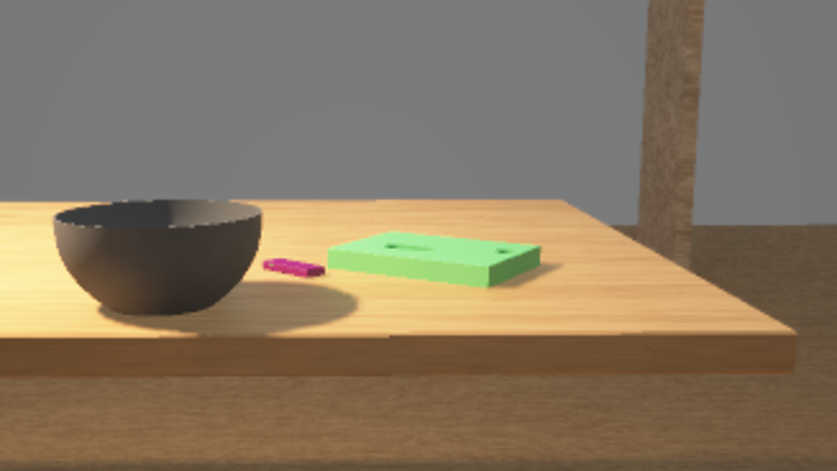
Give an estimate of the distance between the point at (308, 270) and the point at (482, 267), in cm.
14.7

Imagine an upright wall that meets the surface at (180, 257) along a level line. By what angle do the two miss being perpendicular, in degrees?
78

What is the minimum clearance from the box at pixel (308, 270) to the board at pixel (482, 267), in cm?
2.2

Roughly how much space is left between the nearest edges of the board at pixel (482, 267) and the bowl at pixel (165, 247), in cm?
10.8

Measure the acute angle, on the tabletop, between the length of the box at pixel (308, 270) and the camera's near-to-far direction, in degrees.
49

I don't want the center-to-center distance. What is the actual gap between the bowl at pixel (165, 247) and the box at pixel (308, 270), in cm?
7.1

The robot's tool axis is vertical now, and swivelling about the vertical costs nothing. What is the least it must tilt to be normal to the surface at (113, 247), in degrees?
84

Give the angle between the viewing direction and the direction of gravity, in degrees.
81

